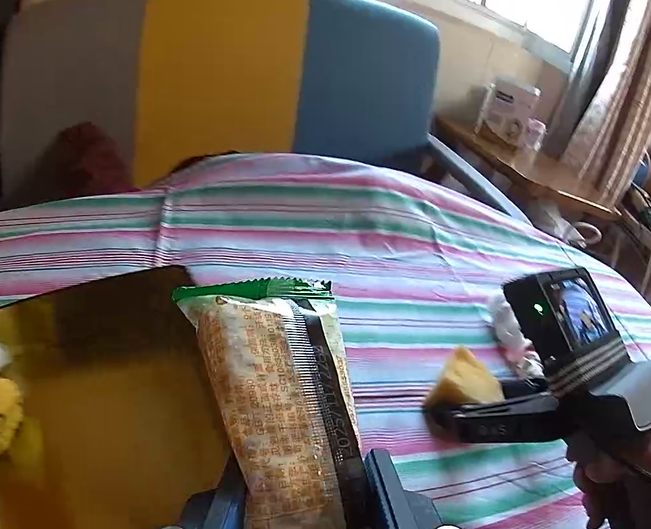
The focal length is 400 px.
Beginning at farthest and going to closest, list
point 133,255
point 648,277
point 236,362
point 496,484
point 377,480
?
point 648,277
point 133,255
point 496,484
point 236,362
point 377,480

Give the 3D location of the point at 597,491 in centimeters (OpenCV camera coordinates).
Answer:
(18.6, 13.7, 19.1)

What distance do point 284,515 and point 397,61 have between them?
3.535 ft

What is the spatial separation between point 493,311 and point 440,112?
1136 millimetres

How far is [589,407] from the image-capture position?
182 mm

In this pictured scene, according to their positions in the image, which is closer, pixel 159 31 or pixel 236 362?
pixel 236 362

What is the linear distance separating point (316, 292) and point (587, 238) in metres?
1.274

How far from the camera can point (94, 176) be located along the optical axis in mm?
735

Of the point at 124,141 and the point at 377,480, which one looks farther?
the point at 124,141

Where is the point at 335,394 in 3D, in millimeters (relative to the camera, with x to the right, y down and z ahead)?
(3, 40, 119)

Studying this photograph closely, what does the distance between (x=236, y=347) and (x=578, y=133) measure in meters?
1.788

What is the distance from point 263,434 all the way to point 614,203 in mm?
1892

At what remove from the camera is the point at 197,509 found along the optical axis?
7.5 centimetres

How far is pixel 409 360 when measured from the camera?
14.02 inches

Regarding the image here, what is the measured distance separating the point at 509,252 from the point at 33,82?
1.077 meters

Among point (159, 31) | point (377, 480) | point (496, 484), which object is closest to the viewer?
point (377, 480)

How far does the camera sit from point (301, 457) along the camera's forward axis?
0.101 meters

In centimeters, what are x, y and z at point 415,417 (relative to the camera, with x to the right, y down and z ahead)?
(7.4, 12.2, 30.3)

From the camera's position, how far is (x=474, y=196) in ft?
2.916

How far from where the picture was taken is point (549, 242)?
26.96 inches

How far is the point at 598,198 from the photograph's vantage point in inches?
45.81

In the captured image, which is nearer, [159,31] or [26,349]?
[26,349]

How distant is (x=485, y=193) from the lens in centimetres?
85.5
